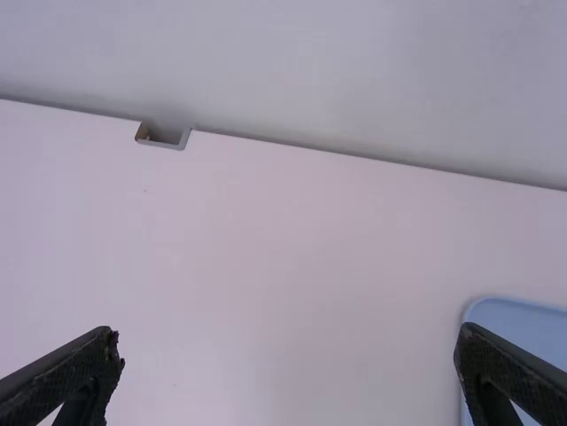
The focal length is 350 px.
At what distance from the camera does pixel (425, 237) appear in millimeters? 377
is pixel (542, 178) closer than 900 mm to the camera yes
Find the real distance, not the image one, between pixel (101, 353) and pixel (376, 324). Answer in millimeters. 296
What's the distance to pixel (209, 126) from the camera position in millimeters? 457
Is pixel (382, 137) further away from the camera than pixel (23, 383)? yes
How far away does pixel (101, 353) sit from the point where this was shot in millimeters? 87
In this image, is pixel (376, 324) over 100 mm away from the camera? yes
